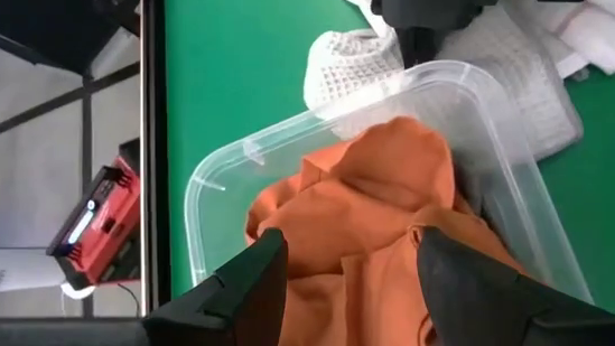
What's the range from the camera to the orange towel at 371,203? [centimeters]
21.2 cm.
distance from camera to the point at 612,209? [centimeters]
25.9 cm.
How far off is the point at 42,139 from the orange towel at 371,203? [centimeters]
236.1 cm.
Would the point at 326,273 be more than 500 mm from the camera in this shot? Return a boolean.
False
